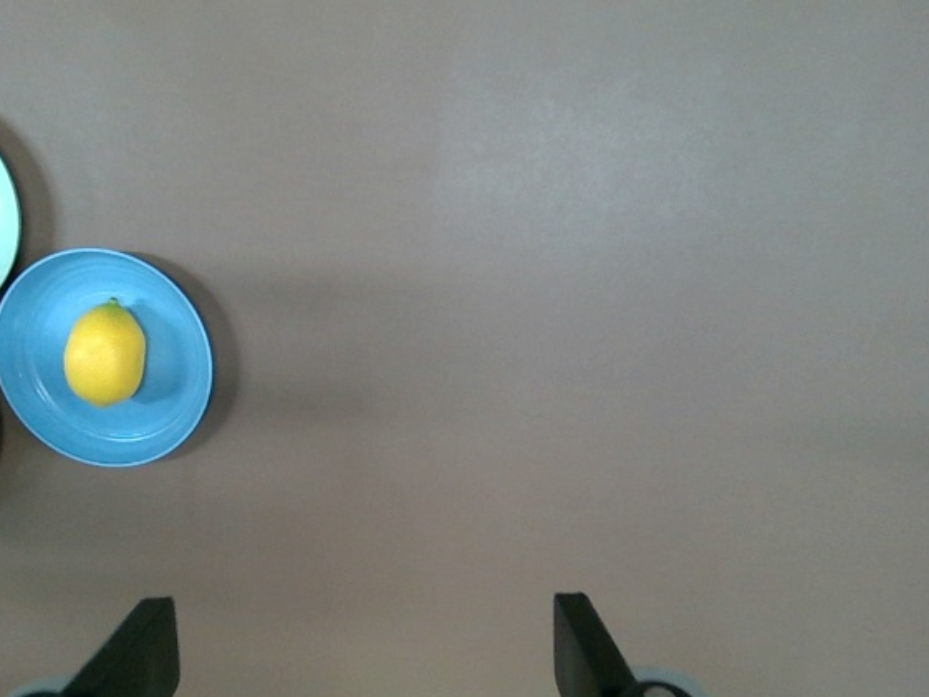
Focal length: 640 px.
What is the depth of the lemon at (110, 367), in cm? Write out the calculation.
Actual size ≈ 7.6 cm
Opposite edges: (84, 316), (126, 398)
Size in the image = √((126 - 84)² + (398 - 316)²) = 92 px
Depth = focal length · actual size / size in the image = 640 · 7.6 / 92 = 52.9 cm
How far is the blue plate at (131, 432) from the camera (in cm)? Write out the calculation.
Actual size ≈ 19.5 cm
Opposite edges: (103, 250), (103, 466)
Size in the image = 466 - 250 = 216 px
Depth = focal length · actual size / size in the image = 640 · 19.5 / 216 = 57.8 cm
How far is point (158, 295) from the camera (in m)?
0.56
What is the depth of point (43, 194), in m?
0.55
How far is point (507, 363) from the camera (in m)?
0.57
